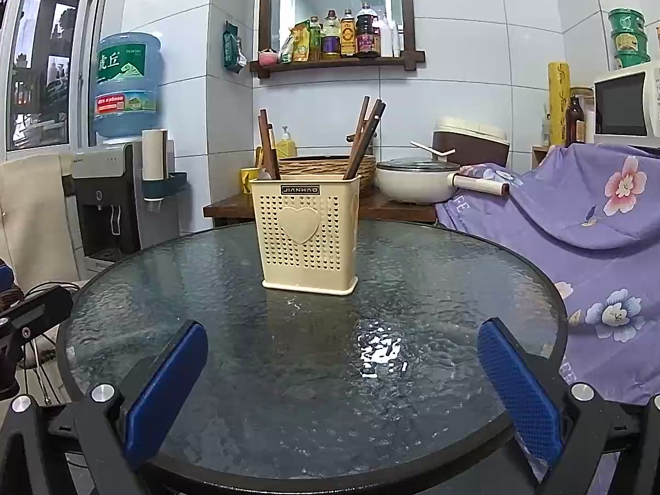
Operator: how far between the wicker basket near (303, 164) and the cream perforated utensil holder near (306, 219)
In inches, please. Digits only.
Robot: 26.1
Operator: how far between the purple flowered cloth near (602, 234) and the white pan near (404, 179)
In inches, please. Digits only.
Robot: 23.6
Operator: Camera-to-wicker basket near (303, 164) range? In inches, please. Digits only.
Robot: 42.0
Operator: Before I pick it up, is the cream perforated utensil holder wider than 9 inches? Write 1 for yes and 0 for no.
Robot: 0
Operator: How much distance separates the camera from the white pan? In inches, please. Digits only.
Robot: 39.8
